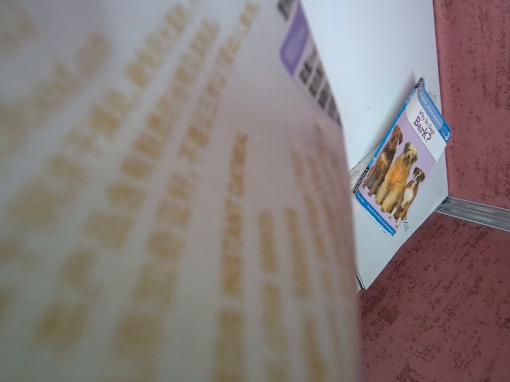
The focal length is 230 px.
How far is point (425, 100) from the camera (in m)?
0.41
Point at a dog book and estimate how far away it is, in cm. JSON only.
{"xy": [388, 186], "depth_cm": 40.7}
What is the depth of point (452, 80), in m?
0.49
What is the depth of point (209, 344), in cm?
7.0
